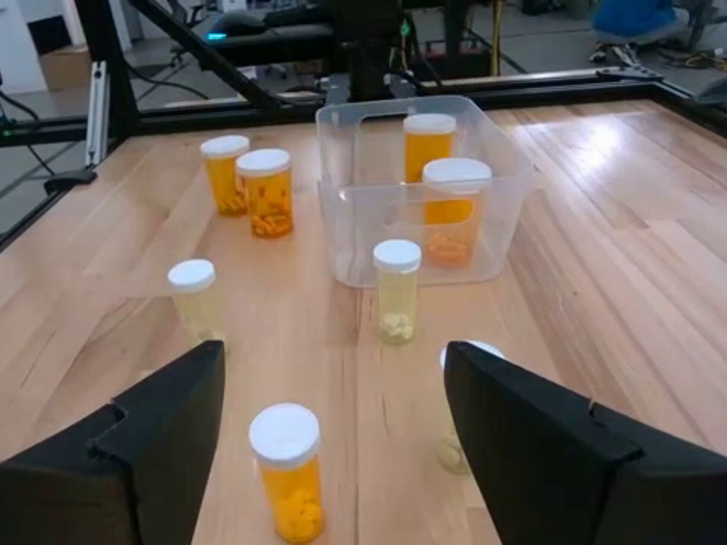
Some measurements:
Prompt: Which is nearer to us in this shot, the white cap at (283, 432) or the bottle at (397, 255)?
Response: the white cap

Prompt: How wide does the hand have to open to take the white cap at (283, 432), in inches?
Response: 0.9 inches

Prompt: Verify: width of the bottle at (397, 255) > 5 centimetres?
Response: no

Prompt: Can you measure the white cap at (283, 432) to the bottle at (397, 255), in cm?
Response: 13.5 centimetres

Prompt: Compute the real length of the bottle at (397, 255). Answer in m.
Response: 0.061 metres

